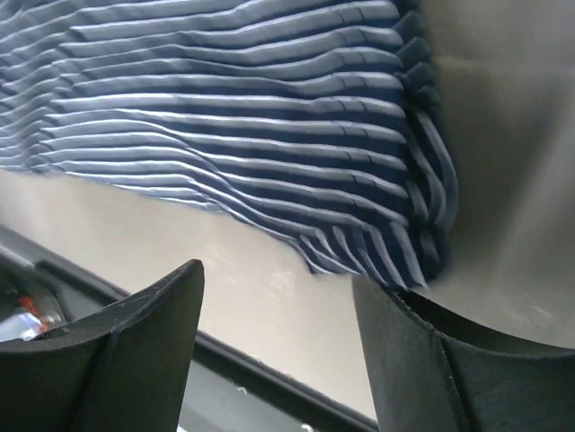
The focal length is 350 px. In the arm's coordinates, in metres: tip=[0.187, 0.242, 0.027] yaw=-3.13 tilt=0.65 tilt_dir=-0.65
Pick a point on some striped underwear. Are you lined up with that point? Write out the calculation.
Striped underwear: pixel (284, 116)
Spot straight below the gripper: (300, 246)
Error right in the image ≈ -0.004 m
Error up in the image ≈ 0.060 m
Image right, in the arm's axes = (cos(yaw), sin(yaw)) = (cos(-3.13), sin(-3.13)) = (-1.000, -0.012)
Image up, in the arm's axes = (-sin(yaw), cos(yaw)) = (0.012, -1.000)
Move = error right × image right + error up × image up = -0.004 × (-1.000, -0.012) + 0.060 × (0.012, -1.000) = (0.005, -0.060) m
Target = tip + move = (0.187, 0.242) + (0.005, -0.060) = (0.192, 0.182) m
Distance to move = √(0.005² + (-0.060)²) = 0.060 m
Lined up (within 0.02 m)? 0.060 ≥ 0.02, so no
